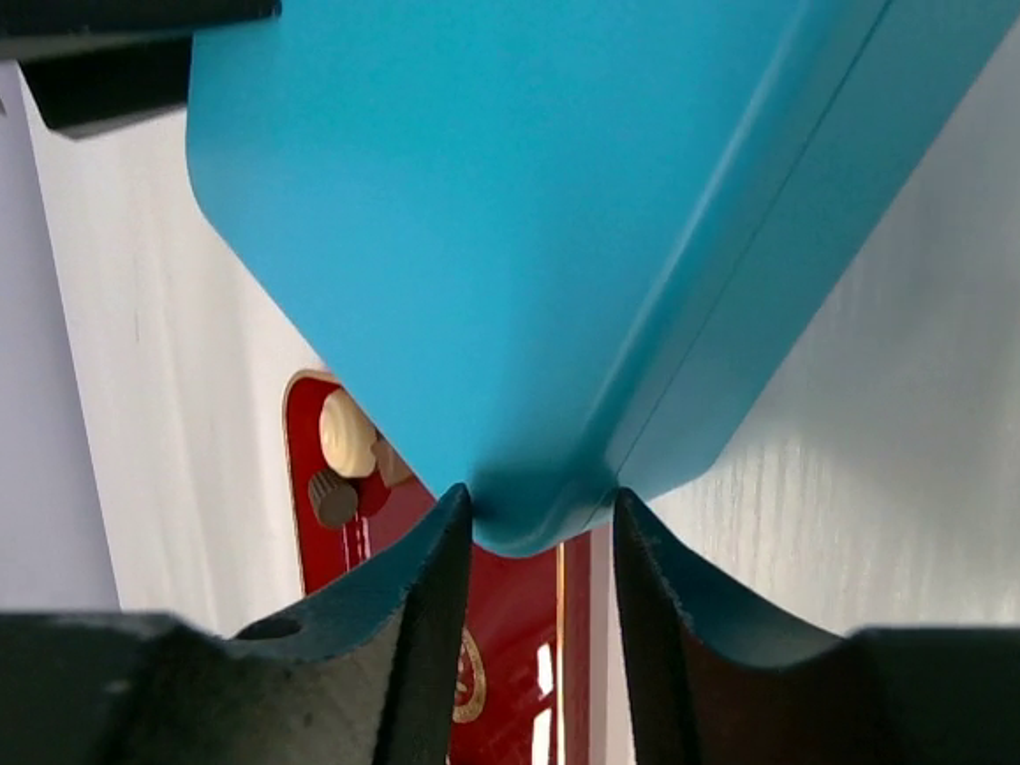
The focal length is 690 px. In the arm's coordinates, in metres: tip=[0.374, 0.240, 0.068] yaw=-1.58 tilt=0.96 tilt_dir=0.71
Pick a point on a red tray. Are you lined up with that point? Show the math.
Red tray: at (524, 660)
Where the gripper would land if lowered straight down: (542, 505)
Gap right in the picture: about -0.065 m
Gap up in the picture: about -0.090 m
Picture right, in the arm's axes = (cos(yaw), sin(yaw)) = (cos(-1.58), sin(-1.58)) = (-0.009, -1.000)
Picture up, in the arm's axes = (-sin(yaw), cos(yaw)) = (1.000, -0.009)
Move = gap right * picture right + gap up * picture up = -0.065 * (-0.009, -1.000) + (-0.090) * (1.000, -0.009) = (-0.089, 0.066) m
Target = tip + move = (0.374, 0.240) + (-0.089, 0.066) = (0.285, 0.306) m
Distance to move = sqrt((-0.089)^2 + 0.066^2) = 0.111 m
Lined up (within 0.02 m)? 0.111 >= 0.02, so no
